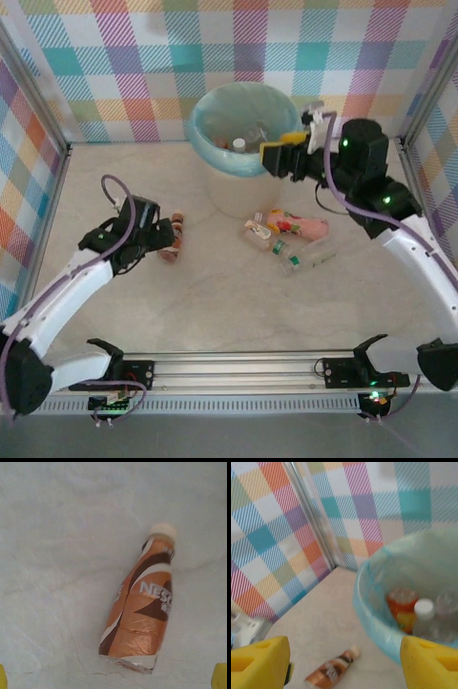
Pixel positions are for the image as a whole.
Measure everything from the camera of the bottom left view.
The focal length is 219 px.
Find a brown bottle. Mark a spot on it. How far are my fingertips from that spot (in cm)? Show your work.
Where the fingertips would meet: at (109, 675), depth ≈ 9.3 cm
Brown bottle: at (139, 608), depth ≈ 19.4 cm
Ahead = object depth - fingertip depth = 19.4 - 9.3 = 10.1 cm
Right of the fingertips ≈ 2.8 cm
Down from the fingertips ≈ -2.1 cm
Distance = √(ahead² + right² + down²) = √(10.1² + 2.8² + (-2.1)²) = 10.7 cm
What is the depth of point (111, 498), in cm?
28.1
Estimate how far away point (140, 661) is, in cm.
17.8
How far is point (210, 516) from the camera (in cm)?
29.2
